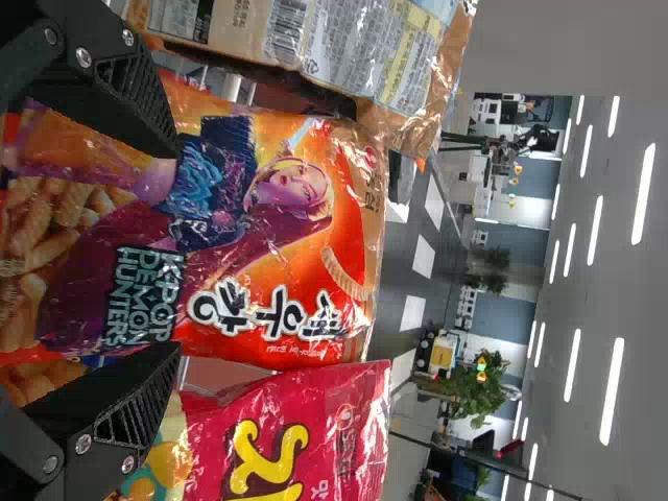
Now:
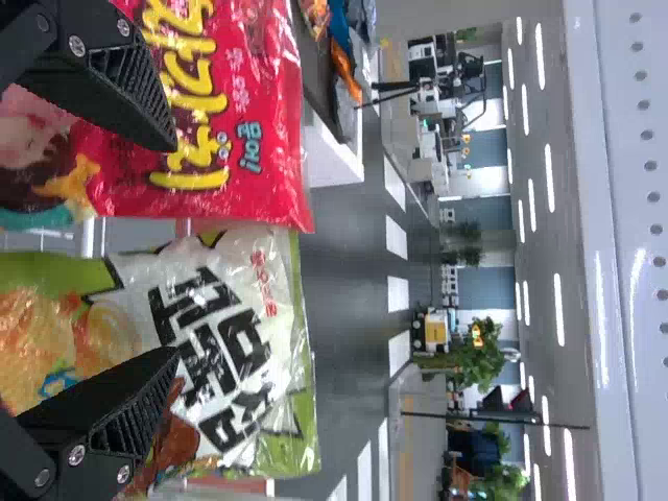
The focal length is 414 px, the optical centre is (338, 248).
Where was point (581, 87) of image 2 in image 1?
out of view
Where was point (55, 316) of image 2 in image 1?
out of view
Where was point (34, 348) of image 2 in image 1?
out of view
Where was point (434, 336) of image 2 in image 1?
[439, 360]
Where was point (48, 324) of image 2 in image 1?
out of view
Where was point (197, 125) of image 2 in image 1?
out of view
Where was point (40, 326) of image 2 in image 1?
out of view
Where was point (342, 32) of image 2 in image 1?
hidden
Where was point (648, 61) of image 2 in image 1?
out of view
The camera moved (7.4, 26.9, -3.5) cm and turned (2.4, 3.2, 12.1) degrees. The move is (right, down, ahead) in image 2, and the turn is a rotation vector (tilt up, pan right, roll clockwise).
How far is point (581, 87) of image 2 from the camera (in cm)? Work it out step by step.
Same point in image 1: out of view, so can't triangulate
Estimated depth ≈ 21.3 cm
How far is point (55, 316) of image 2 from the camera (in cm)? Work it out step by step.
Same point in image 1: out of view, so can't triangulate
Estimated depth ≈ 21.5 cm
